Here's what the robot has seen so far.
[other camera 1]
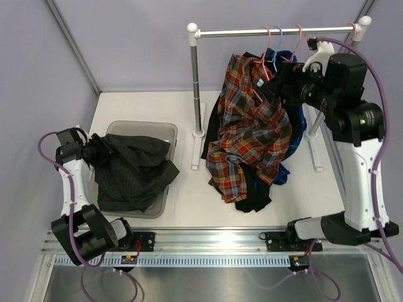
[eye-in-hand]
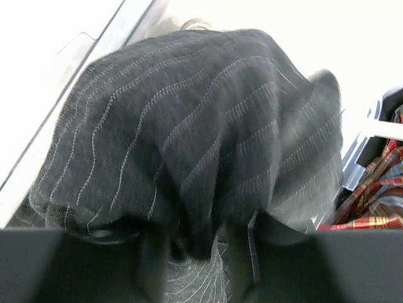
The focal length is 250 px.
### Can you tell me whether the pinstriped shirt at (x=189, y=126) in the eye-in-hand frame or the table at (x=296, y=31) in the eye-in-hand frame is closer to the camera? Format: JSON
{"result": "pinstriped shirt"}

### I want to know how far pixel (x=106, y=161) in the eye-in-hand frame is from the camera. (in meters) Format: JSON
{"result_m": 0.095}

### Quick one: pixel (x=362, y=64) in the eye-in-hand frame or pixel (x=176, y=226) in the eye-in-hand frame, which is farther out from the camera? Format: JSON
{"result": "pixel (x=362, y=64) in the eye-in-hand frame"}

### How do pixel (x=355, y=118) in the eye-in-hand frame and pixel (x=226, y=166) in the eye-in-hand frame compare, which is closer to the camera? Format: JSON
{"result": "pixel (x=226, y=166) in the eye-in-hand frame"}

